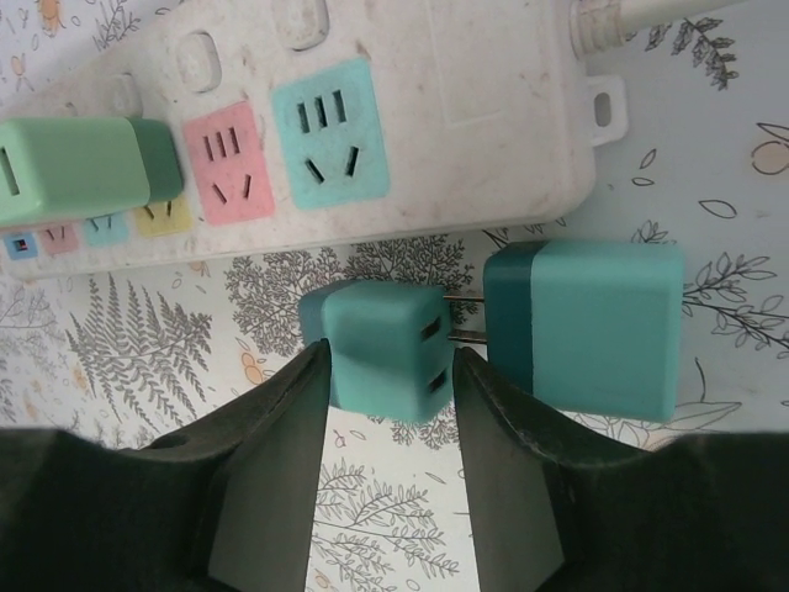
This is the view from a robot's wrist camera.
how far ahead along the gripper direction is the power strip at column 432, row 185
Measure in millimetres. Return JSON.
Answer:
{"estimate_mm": 14}
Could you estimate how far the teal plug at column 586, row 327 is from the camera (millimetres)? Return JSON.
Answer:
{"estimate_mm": 112}
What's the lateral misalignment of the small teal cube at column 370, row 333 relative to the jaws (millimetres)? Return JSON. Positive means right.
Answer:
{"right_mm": -6}
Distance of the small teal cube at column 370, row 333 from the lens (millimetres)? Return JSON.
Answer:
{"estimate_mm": 145}
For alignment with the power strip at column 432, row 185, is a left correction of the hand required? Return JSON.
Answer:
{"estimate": false}
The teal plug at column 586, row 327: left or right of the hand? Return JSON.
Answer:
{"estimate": "right"}
